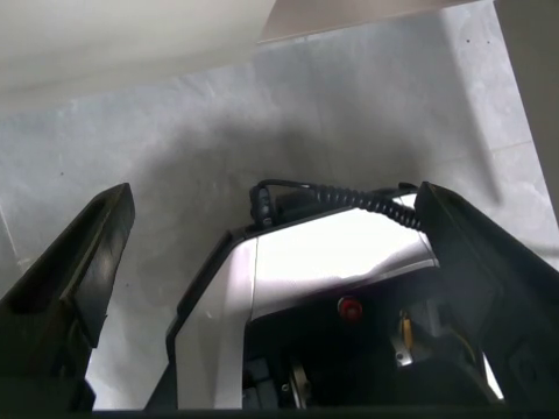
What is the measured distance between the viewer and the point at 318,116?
26.51 inches

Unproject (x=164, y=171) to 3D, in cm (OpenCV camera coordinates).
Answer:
(-19.6, -6.4, 63.4)

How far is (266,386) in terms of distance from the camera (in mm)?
508

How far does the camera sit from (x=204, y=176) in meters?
0.649

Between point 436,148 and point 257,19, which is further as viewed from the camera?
point 436,148

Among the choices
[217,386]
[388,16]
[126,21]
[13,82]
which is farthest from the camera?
[388,16]

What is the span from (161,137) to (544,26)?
22.65 inches

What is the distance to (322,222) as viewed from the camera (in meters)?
0.438

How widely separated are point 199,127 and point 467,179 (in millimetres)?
506

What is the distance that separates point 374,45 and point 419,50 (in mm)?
85

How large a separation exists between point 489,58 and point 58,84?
2.337 ft

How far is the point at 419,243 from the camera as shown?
0.472m

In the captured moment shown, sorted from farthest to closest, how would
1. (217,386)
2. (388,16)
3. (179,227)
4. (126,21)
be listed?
(179,227) → (388,16) → (217,386) → (126,21)

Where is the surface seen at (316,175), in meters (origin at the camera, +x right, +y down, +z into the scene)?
(0.062, -0.060, 0.687)

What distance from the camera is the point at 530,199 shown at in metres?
0.782

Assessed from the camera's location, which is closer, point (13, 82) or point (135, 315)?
point (13, 82)

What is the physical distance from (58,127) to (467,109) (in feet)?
2.342

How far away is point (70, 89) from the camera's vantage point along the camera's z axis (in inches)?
16.84

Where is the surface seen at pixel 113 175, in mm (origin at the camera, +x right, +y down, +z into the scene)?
(-279, -57, 617)

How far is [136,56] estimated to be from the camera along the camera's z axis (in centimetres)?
38.2

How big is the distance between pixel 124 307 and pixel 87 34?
0.499 meters

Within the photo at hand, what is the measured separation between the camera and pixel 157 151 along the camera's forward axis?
627 millimetres
